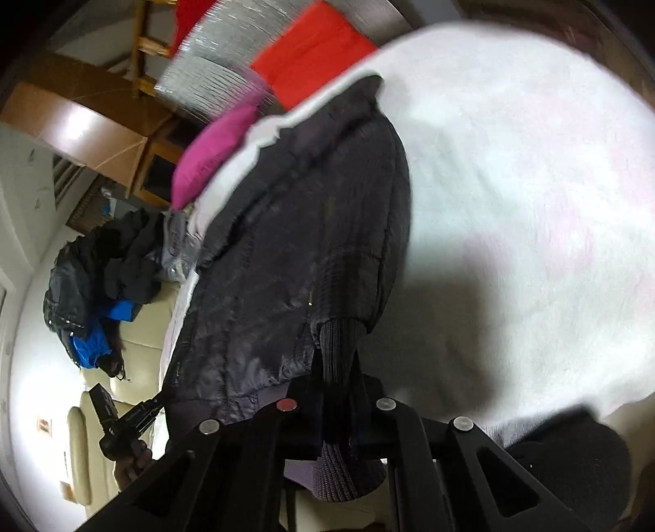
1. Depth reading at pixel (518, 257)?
Roughly 4.9 inches.
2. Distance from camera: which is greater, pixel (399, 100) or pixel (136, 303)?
Pixel (136, 303).
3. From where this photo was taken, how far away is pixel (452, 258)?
Roughly 6.2 inches.
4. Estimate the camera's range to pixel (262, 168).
Roughly 15.8 inches.
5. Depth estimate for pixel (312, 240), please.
Roughly 9.4 inches.
